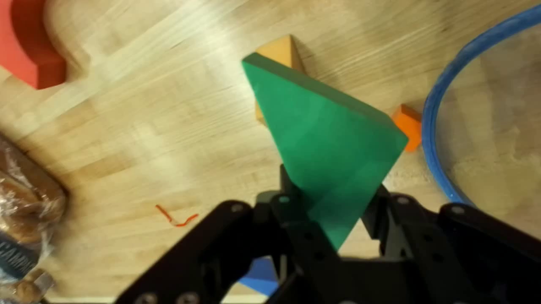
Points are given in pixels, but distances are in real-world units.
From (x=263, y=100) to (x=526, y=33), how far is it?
210mm

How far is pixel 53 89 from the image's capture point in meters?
0.414

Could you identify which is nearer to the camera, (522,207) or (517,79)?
(517,79)

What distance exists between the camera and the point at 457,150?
0.874 feet

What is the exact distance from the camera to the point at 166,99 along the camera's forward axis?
13.79 inches

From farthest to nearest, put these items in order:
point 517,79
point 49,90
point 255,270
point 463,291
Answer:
point 49,90
point 255,270
point 517,79
point 463,291

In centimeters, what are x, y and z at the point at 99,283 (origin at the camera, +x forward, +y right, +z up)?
(59.2, -32.8, -24.9)

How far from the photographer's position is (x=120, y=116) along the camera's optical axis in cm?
38.9

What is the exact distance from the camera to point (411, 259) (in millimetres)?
93

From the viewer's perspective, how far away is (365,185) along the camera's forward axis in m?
0.133

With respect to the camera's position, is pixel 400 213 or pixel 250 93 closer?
pixel 400 213

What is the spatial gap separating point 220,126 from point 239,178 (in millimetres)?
65

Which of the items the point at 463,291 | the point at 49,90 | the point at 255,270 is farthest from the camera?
the point at 49,90

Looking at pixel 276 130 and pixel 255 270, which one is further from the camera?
pixel 255 270

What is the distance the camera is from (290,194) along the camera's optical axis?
134 mm

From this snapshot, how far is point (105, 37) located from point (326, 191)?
0.328 metres

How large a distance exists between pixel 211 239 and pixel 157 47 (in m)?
0.284

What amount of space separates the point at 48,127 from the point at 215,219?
0.462 meters

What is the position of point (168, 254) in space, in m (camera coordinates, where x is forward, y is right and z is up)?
(0.093, -0.031, -0.031)

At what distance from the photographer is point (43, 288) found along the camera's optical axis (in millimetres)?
640

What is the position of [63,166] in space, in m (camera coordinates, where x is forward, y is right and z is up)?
(0.480, -0.322, -0.021)

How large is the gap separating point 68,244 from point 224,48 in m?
0.509

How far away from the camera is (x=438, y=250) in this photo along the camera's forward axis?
90mm
